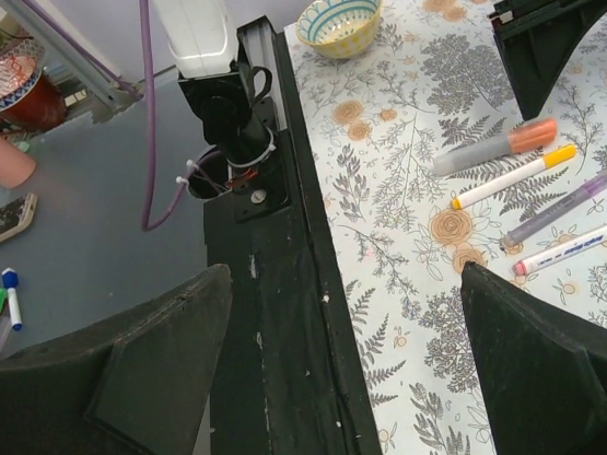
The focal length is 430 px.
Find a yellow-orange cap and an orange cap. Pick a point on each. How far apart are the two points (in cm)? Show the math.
Yellow-orange cap: at (567, 152), depth ~ 39.3 cm
Orange cap: at (533, 136), depth ~ 40.4 cm
Difference in the image plane ~ 3.2 cm
Depth difference = 40.4 - 39.3 = 1.1 cm
Straight-line distance = sqrt(difference in the image plane**2 + depth difference**2) = sqrt(3.2**2 + 1.1**2) = 3.4 cm
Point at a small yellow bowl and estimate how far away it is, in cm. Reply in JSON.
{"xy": [339, 24], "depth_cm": 60.8}
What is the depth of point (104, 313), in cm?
49.2
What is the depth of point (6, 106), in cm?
71.0
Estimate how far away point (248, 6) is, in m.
0.704
